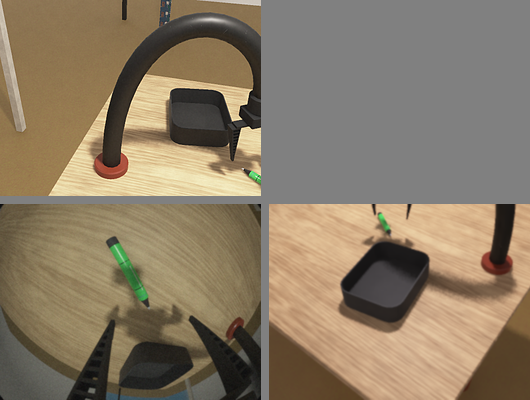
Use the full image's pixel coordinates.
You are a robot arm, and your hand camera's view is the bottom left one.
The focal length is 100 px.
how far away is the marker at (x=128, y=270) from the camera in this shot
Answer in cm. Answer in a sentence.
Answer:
From where the picture was taken, the marker at (x=128, y=270) is about 14.2 centimetres away.
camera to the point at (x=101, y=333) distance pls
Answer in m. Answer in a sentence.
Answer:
The point at (x=101, y=333) lies at roughly 0.226 metres from the camera.
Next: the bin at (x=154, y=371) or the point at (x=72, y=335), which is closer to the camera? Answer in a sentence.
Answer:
The nearer to the camera, of the bin at (x=154, y=371) and the point at (x=72, y=335), is the point at (x=72, y=335).
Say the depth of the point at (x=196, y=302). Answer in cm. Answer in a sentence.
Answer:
Along the camera's viewing axis, the point at (x=196, y=302) is 17.8 centimetres out.
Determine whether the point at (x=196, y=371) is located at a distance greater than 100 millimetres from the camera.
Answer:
yes
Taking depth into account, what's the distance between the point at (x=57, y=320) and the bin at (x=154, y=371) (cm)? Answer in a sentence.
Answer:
A straight line from the point at (x=57, y=320) to the bin at (x=154, y=371) would be 36.7 centimetres long.
